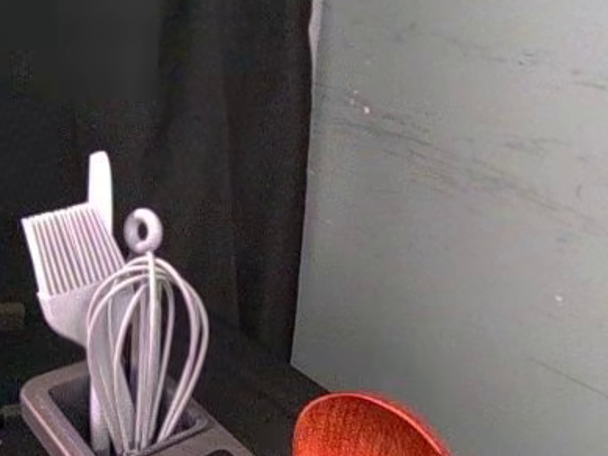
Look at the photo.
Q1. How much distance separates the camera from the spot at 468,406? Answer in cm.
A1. Looks like 80.8 cm.

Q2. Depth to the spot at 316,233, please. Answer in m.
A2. That's 0.949 m.

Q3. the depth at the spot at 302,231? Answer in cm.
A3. About 96.3 cm.

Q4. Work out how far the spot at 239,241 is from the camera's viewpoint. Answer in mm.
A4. The camera is 949 mm from the spot at 239,241.

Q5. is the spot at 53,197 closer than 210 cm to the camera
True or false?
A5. True

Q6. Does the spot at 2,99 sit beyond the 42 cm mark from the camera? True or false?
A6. True

